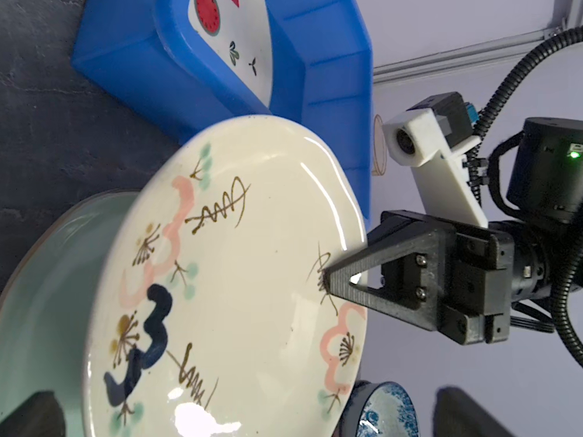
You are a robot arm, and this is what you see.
Suppose the blue plastic bin at [140, 51] gets bumped leftward in the photo. Does that move it toward the centre?
=> no
Facing the same way as the lens, would the blue plastic bin at [140, 51] be off to your left or right?
=> left
Placing a thin print of this photo face down on a lightbox and looking down through the paper, which side would the pale green plate at [24, 345] appear on: right or left?
=> right
